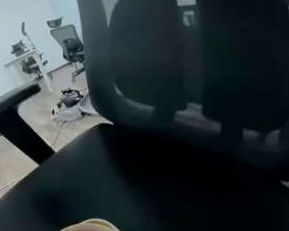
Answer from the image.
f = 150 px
Comparing the surface at <40, 111> with the surface at <156, 84>, the object at greater depth is the surface at <40, 111>.
The depth of the surface at <83, 207> is 22 centimeters.
The surface at <45, 138> appears at a camera distance of 124 centimeters.
Between the surface at <175, 111> and the surface at <49, 119>, the object deeper in the scene is the surface at <49, 119>.
The surface at <69, 93> sits 140 centimeters from the camera.
A straight line from the surface at <156, 84> to the surface at <49, 119> would be 166 centimeters long.
